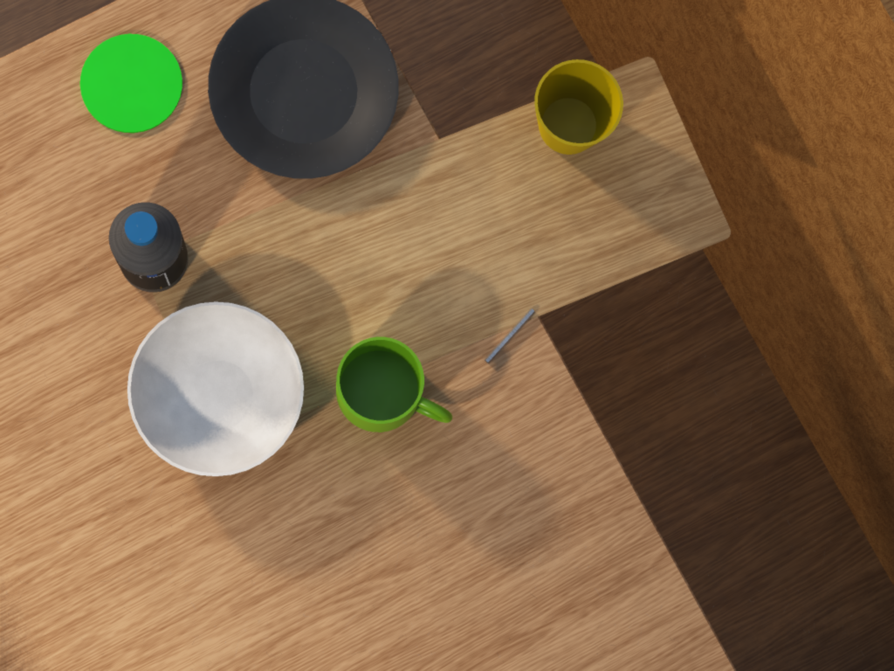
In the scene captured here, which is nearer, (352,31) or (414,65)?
(352,31)

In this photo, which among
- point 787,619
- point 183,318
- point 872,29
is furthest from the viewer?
point 787,619

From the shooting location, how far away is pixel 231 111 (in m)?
2.079

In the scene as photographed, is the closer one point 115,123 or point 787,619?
point 115,123

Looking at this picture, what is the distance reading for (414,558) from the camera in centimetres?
203.4

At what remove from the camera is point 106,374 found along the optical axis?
204.4 cm

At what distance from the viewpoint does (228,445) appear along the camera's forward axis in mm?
2030

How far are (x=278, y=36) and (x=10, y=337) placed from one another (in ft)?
1.336

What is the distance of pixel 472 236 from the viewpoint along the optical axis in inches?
82.19

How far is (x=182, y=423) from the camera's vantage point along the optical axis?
80.11 inches

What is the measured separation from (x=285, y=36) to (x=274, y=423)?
15.72 inches

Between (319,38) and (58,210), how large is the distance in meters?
0.317

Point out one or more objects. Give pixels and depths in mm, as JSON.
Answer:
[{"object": "plate", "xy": [303, 86], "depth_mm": 2097}]

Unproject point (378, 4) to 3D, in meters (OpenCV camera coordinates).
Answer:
(-0.094, -0.452, 2.816)

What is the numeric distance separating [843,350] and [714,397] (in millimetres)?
348

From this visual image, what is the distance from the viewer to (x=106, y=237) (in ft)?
6.775

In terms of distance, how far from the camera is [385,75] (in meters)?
2.090

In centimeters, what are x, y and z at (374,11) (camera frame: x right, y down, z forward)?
(-10.0, -44.2, 281.4)
